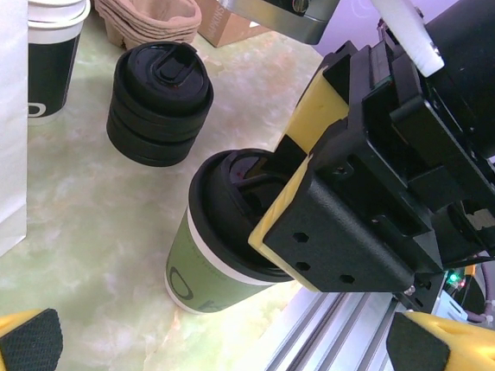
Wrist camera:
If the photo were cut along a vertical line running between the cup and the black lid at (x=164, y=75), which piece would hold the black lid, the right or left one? Right.
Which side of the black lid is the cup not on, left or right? Right.
